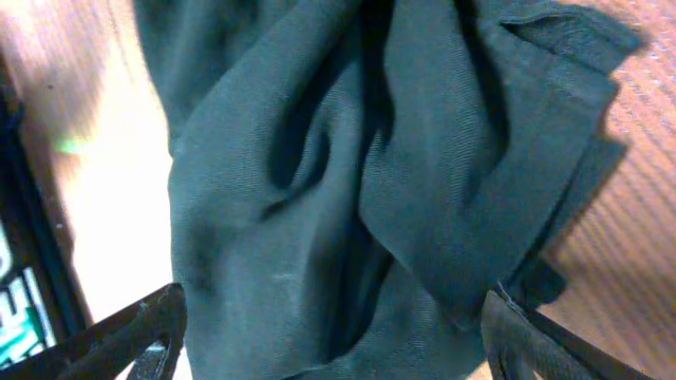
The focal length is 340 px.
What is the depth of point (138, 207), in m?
0.206
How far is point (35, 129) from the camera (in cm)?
25.1
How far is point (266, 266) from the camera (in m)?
0.142
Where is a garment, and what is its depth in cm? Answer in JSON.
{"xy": [391, 153], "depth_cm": 12.8}
